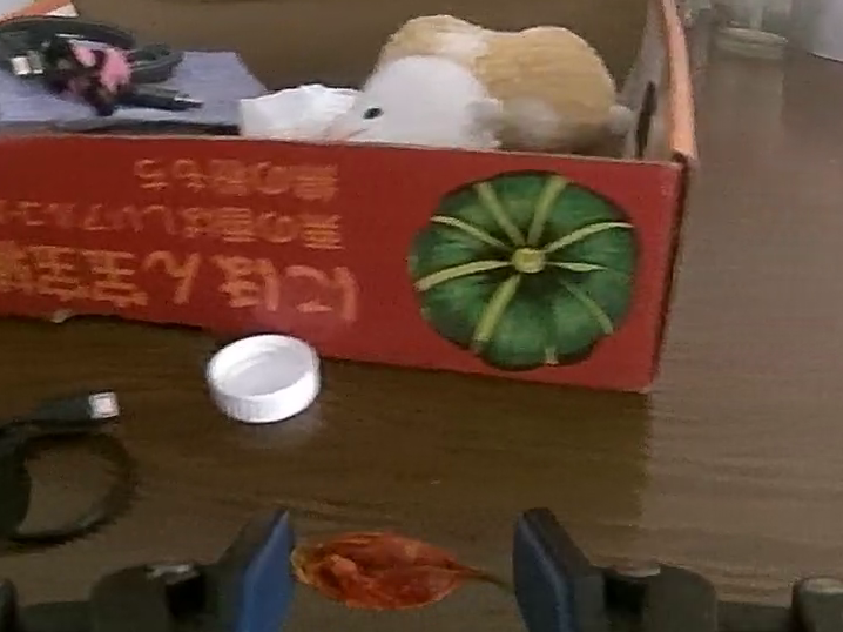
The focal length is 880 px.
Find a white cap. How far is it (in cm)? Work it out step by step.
Location: (262, 377)
Endpoints: (207, 385), (319, 372)
Apparent size = √((319 − 207)² + (385 − 372)²) = 113 px
True size ≈ 3.2 cm
Depth = focal length × true size / apparent size = 880 × 3.2 / 113 = 24.9 cm
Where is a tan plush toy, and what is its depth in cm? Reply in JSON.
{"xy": [555, 91], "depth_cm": 35.4}
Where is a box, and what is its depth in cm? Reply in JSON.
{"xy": [530, 266], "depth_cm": 22.6}
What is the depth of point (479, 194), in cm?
21.8
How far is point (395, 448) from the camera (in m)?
0.23
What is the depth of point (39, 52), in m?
0.30
